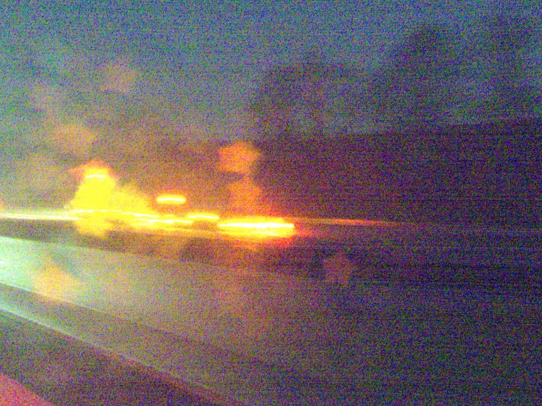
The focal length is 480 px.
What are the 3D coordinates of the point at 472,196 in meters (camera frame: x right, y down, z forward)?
(12.66, -0.40, 30.38)

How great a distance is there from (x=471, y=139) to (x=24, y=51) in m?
36.5

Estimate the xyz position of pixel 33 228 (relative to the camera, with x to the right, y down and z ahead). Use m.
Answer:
(-5.21, 0.54, 10.72)

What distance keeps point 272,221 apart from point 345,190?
1374 cm

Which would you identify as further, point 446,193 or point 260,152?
point 260,152

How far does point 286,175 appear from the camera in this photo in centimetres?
4277

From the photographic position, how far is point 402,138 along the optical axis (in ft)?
124

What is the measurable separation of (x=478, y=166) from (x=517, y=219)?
590cm

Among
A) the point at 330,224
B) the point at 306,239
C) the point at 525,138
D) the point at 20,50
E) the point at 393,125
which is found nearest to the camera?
the point at 20,50

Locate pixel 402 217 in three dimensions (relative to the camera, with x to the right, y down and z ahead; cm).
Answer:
(844, 89, 3103)

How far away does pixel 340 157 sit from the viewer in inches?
1638

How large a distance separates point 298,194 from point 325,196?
8.96 ft

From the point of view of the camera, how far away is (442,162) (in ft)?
108

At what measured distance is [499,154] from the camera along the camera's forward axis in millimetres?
33358

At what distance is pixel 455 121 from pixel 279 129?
66.1 feet

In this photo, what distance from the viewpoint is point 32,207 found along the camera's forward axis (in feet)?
224

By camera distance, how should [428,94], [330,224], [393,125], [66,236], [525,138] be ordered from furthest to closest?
[393,125], [428,94], [525,138], [330,224], [66,236]

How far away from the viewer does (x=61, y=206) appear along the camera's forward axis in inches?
2460

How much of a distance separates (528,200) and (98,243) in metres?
26.1

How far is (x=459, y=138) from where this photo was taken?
35151mm

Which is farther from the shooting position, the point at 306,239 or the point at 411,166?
the point at 411,166

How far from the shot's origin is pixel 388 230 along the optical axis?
30.3 metres

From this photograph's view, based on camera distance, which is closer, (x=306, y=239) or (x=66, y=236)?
(x=306, y=239)
